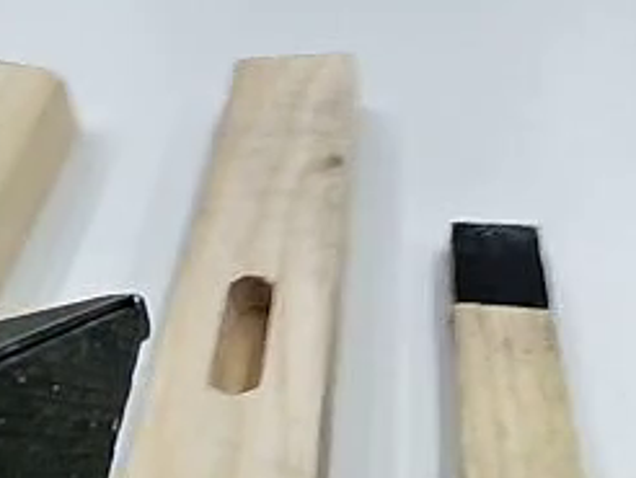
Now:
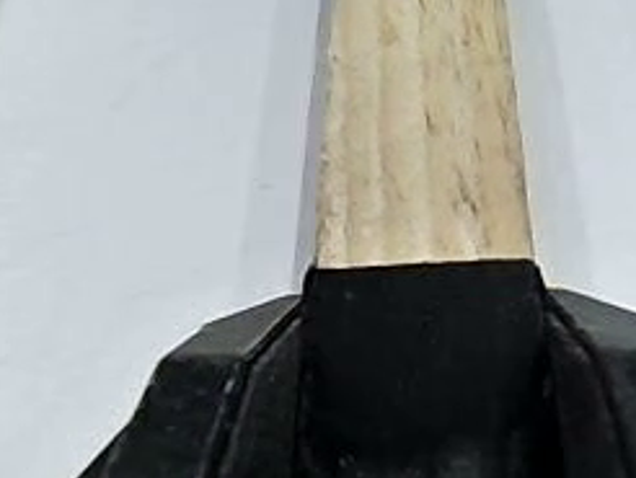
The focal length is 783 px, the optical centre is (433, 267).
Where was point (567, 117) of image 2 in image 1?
out of view
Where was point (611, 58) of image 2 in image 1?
out of view
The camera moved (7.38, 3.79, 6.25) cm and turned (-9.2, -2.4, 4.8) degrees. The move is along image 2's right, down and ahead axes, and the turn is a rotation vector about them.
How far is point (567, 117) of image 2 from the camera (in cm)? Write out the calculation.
In image 1: out of view, so can't triangulate
Estimated depth ≈ 11.3 cm
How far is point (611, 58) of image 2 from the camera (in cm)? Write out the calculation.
In image 1: out of view, so can't triangulate
Estimated depth ≈ 11.9 cm
